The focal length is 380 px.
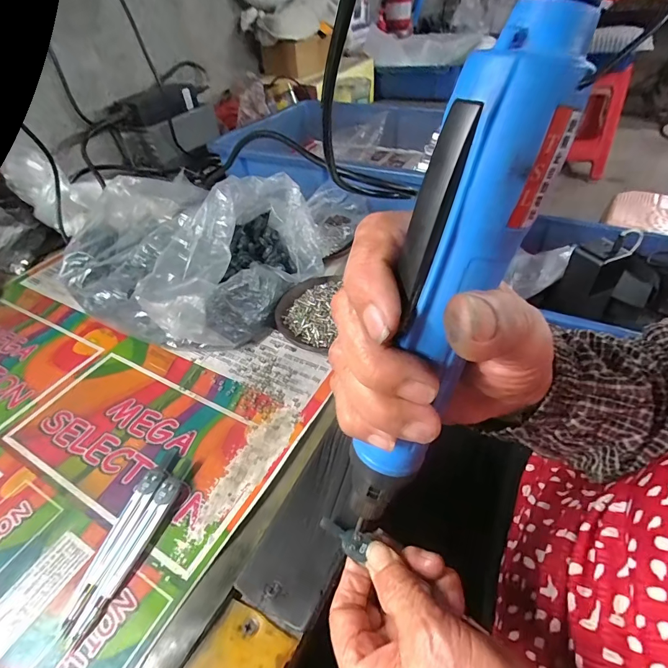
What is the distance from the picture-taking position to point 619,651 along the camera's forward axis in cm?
19.6

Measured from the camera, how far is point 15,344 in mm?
403

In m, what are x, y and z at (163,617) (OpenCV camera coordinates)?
(-0.096, 0.159, 0.215)

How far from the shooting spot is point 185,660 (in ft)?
0.652

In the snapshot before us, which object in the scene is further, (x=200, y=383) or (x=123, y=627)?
(x=200, y=383)

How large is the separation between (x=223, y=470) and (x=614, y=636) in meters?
0.250

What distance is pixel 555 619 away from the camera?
0.242m

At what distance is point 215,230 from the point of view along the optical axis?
42.0cm

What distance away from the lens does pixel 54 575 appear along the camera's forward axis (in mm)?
239

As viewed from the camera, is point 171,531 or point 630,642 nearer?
point 630,642

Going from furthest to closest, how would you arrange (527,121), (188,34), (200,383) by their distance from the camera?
(188,34) → (200,383) → (527,121)

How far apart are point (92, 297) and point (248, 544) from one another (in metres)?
0.312

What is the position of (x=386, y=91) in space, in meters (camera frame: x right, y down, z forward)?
(0.151, -0.697, 1.099)

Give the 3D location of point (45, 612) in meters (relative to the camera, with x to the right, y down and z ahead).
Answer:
(-0.168, 0.162, 0.223)

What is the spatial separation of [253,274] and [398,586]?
0.290m

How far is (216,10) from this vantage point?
77.1 centimetres

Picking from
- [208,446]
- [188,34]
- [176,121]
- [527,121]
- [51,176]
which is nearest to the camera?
[527,121]

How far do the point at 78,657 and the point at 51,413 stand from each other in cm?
19.7

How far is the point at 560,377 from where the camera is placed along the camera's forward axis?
18.2 centimetres

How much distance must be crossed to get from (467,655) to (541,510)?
0.608 ft

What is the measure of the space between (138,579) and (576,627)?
0.255 meters

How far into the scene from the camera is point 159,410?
1.076 ft
